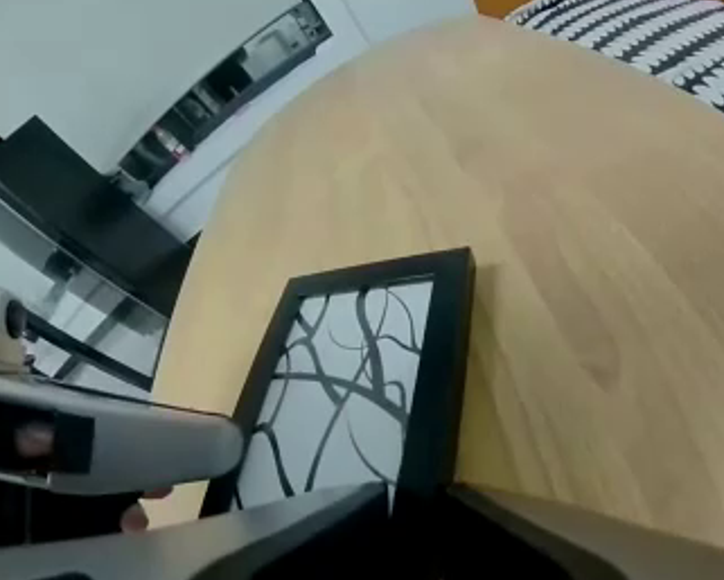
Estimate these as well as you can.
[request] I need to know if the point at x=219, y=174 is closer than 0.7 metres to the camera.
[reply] No.
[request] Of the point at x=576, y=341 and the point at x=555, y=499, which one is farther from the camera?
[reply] point at x=576, y=341
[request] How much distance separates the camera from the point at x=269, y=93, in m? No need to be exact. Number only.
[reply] 1.6
